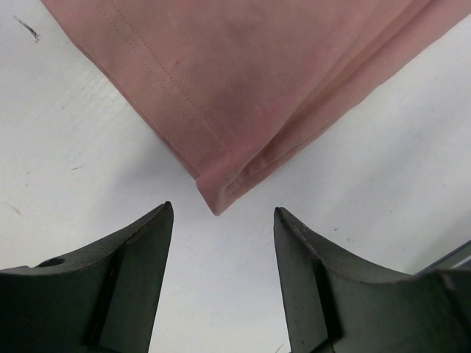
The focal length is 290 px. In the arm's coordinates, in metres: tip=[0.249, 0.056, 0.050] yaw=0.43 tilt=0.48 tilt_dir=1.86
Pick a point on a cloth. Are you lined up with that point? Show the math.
Cloth: at (238, 81)
Going straight down, the gripper lands at: (221, 187)
Offset right in the image ≈ 0.010 m
Offset up in the image ≈ 0.062 m
Image right, in the arm's axes = (cos(yaw), sin(yaw)) = (cos(0.43), sin(0.43)) = (0.909, 0.417)
Image up, in the arm's axes = (-sin(yaw), cos(yaw)) = (-0.417, 0.909)
Move = offset right * image right + offset up * image up = 0.010 * (0.909, 0.417) + 0.062 * (-0.417, 0.909) = (-0.017, 0.061) m
Goal = tip + move = (0.249, 0.056) + (-0.017, 0.061) = (0.232, 0.117) m
Distance to move = sqrt((-0.017)^2 + 0.061^2) = 0.063 m
Lined up (within 0.02 m)? 0.063 >= 0.02, so no
